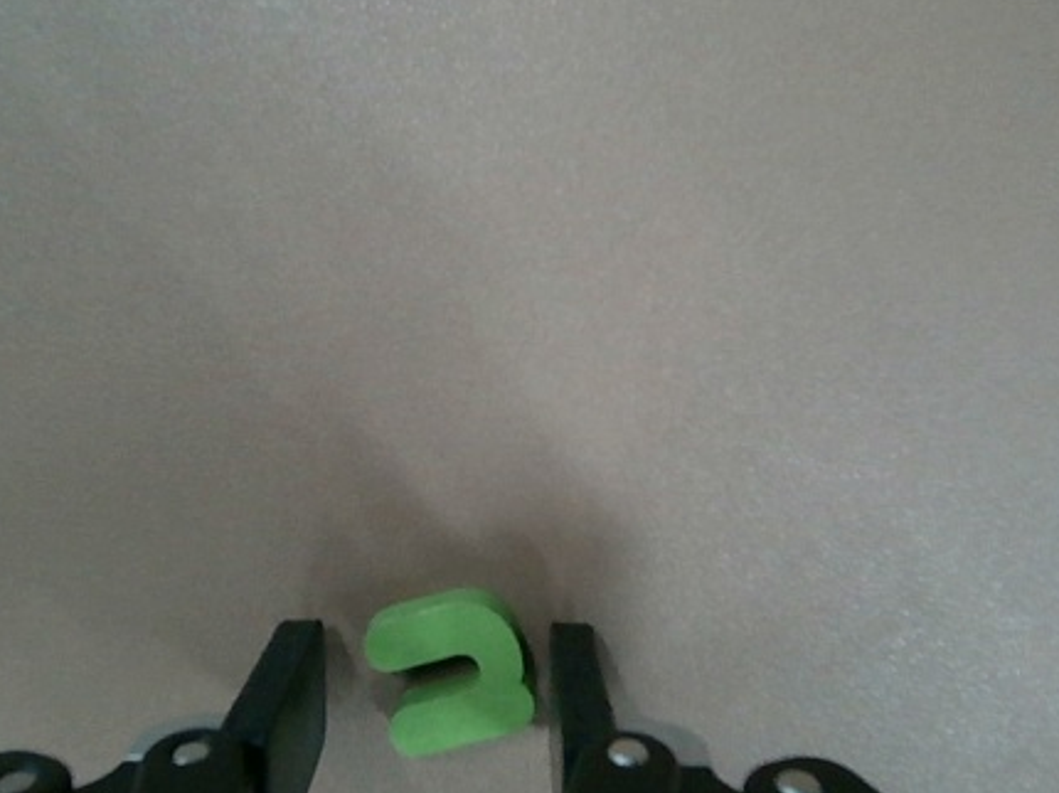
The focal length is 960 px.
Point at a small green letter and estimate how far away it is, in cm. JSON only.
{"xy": [476, 703], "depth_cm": 15.1}
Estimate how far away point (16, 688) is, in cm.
15.8
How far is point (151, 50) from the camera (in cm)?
15.2
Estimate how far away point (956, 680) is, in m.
0.156
